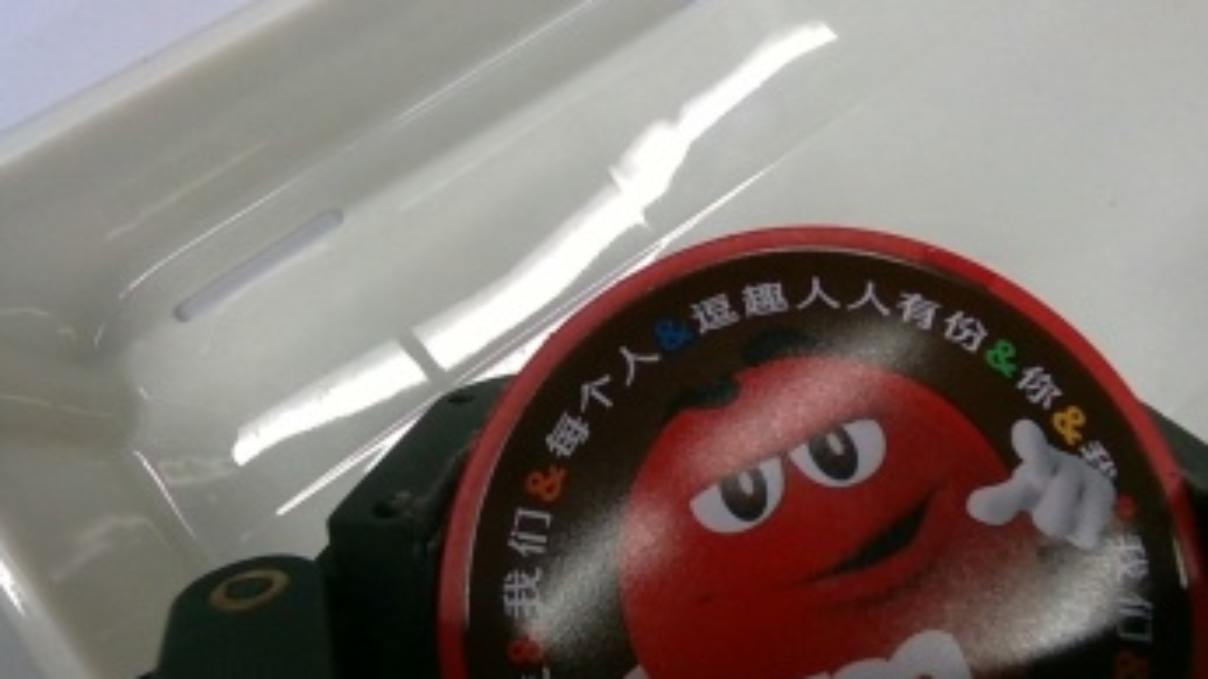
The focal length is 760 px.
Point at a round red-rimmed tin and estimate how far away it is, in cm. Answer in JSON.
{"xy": [607, 586], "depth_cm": 6.7}
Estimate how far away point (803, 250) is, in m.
0.072
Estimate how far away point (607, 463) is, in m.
0.068
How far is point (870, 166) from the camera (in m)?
0.163
